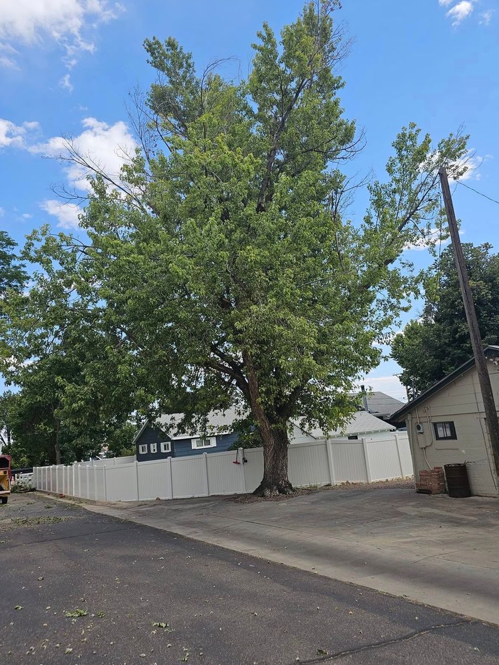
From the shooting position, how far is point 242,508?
14.4m

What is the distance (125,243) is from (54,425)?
86.9 ft

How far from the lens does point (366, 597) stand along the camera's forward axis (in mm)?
6043

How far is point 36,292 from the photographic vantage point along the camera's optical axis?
14.6 m

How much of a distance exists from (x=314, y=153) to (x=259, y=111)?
2.59 m

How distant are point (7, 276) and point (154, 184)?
18242mm

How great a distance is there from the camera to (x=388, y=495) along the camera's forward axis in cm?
1427

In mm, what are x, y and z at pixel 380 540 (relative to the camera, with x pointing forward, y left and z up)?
(9112, -2423, -3844)

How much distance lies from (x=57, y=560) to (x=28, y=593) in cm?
219

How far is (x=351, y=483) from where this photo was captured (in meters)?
18.3

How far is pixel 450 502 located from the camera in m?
12.4

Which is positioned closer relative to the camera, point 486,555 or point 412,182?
point 486,555

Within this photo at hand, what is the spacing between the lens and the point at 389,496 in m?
14.0

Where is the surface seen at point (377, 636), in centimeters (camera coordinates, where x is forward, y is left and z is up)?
(476, -123, -293)

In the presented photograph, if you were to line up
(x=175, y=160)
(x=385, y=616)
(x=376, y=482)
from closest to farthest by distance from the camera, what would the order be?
(x=385, y=616), (x=175, y=160), (x=376, y=482)

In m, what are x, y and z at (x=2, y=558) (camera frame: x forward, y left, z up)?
(9.25, 4.76, -4.34)

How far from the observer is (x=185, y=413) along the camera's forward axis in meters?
17.1

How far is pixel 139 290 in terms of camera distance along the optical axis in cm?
1263

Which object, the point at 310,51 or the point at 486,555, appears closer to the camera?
the point at 486,555

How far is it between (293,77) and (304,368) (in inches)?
412

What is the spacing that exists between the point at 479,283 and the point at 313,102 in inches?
589

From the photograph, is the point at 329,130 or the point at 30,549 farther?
the point at 329,130

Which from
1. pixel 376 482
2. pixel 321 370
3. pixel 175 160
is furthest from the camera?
pixel 376 482
